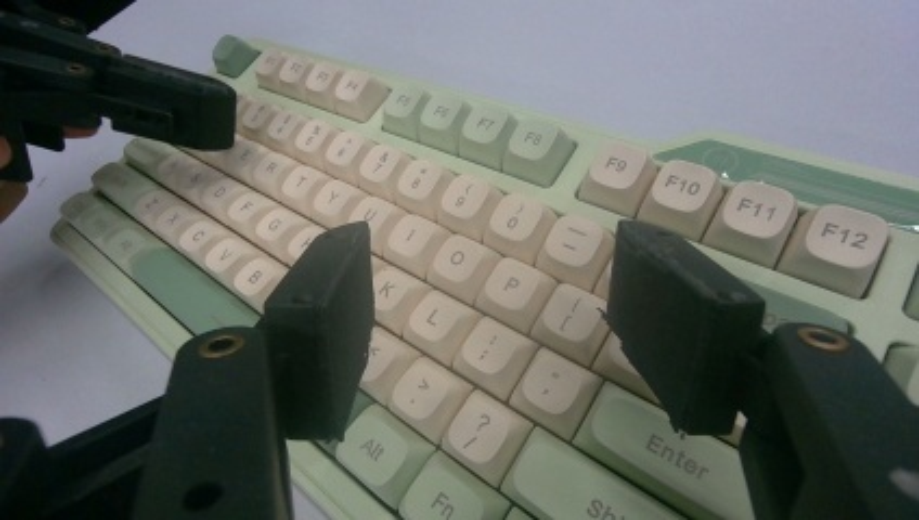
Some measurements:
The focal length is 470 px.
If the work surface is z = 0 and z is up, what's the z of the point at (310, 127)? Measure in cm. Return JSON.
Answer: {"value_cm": 3.5}
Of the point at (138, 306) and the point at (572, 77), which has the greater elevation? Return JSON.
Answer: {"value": "point at (138, 306)"}
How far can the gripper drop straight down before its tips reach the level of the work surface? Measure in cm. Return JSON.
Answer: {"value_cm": 4.9}
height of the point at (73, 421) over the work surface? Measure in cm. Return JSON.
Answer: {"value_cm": 0.0}
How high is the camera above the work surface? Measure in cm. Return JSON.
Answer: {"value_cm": 14.7}
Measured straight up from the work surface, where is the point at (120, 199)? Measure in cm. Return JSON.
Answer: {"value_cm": 2.9}
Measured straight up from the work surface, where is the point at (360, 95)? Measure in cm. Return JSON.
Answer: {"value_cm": 3.7}
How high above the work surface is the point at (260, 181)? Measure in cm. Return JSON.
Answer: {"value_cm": 3.0}
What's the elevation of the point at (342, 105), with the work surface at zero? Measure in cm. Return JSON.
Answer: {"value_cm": 3.4}
